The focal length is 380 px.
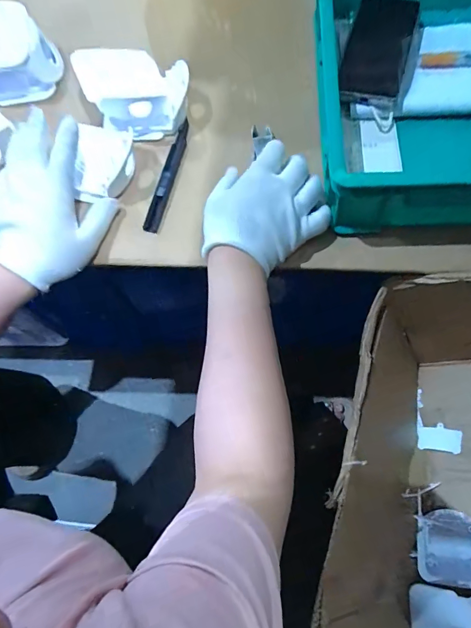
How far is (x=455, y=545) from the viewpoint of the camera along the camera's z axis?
459 mm

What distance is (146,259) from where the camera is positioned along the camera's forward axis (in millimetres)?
445

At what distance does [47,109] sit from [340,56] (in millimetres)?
362

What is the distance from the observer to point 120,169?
44.9cm

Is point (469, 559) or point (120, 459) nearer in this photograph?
point (469, 559)

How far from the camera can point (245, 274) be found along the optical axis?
1.243ft

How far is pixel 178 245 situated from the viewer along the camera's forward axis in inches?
17.45

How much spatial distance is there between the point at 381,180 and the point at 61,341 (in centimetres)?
82.1

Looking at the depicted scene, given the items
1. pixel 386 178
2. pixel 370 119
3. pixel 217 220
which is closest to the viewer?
pixel 386 178

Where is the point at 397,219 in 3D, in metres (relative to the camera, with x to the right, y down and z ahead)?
(0.172, -0.093, 0.407)

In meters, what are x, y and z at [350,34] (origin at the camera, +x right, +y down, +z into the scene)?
(0.148, -0.333, 0.528)

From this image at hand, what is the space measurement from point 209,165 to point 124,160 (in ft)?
0.295

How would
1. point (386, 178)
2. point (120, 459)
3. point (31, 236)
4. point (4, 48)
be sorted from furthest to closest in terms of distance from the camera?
1. point (120, 459)
2. point (4, 48)
3. point (31, 236)
4. point (386, 178)

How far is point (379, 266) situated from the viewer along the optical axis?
408 mm

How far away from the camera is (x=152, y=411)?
0.891m

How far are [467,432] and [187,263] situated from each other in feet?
1.573

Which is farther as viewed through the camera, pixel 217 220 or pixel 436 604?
pixel 436 604

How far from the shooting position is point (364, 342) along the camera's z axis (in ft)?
1.406

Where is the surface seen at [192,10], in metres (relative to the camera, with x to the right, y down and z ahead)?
(-0.050, -0.401, 0.624)

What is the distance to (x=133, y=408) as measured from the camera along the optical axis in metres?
0.896

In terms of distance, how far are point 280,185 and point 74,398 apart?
28.33 inches

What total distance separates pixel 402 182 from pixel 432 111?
18.2 cm

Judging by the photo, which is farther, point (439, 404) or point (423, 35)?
point (439, 404)
